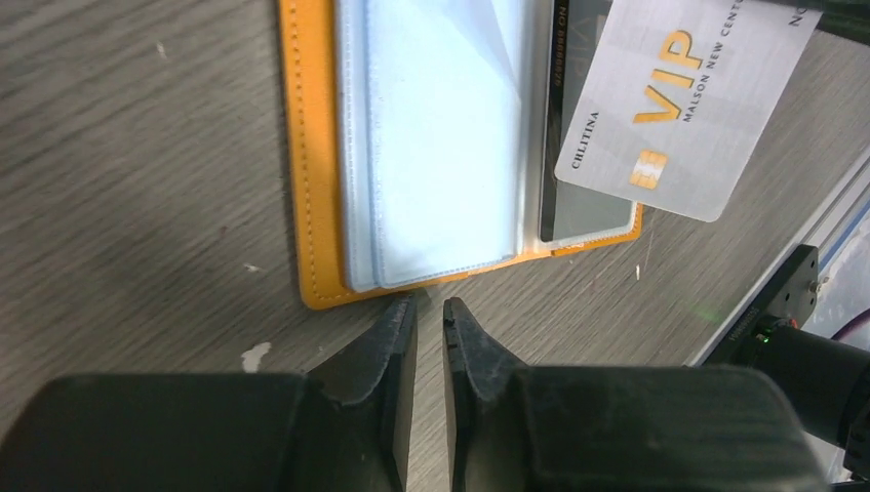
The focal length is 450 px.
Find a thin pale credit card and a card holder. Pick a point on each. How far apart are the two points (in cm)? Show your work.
Thin pale credit card: pixel (696, 56), depth ≈ 12.4 cm
Card holder: pixel (321, 181), depth ≈ 12.1 cm
Offset across the image ≈ 11.1 cm
Depth offset = 12.4 - 12.1 = 0.3 cm
Straight-line distance = √(offset across the image² + depth offset²) = √(11.1² + 0.3²) = 11.1 cm
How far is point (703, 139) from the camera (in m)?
0.129
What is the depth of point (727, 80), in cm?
12.4
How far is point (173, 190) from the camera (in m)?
0.106
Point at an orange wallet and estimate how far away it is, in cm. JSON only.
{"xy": [315, 110], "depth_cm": 11.6}
